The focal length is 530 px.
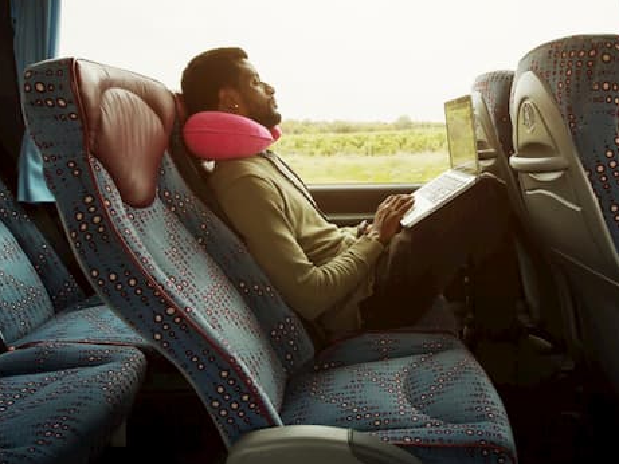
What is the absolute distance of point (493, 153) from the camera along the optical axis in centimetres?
181

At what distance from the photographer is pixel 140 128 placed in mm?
1193

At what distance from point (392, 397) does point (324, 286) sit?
35 cm

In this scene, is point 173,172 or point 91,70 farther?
point 173,172

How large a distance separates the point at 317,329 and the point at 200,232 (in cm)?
47

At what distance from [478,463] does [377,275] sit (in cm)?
78

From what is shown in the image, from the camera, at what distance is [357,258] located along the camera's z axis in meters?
1.56

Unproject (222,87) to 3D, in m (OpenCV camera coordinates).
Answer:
(-0.27, -0.46, 1.70)

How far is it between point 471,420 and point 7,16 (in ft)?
11.4

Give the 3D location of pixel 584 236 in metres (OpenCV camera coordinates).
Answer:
(0.59, 0.01, 1.07)

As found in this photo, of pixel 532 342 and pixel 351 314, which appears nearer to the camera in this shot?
pixel 351 314

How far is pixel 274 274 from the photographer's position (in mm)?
1428

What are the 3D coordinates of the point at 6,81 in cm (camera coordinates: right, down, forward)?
(-175, -90, 339)

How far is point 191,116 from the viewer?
158cm

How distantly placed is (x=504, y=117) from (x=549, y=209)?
1.72 ft

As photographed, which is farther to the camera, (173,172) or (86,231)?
(173,172)

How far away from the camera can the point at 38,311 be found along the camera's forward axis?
238cm

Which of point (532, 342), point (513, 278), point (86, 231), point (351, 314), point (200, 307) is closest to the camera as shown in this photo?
point (86, 231)

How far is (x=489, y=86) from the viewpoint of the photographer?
1670mm

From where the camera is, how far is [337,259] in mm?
1541

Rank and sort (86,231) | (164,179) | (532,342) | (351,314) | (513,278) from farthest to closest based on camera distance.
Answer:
(513,278) > (532,342) > (351,314) > (164,179) > (86,231)

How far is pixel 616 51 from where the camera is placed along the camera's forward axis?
90 cm

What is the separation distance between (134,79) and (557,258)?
1229 millimetres
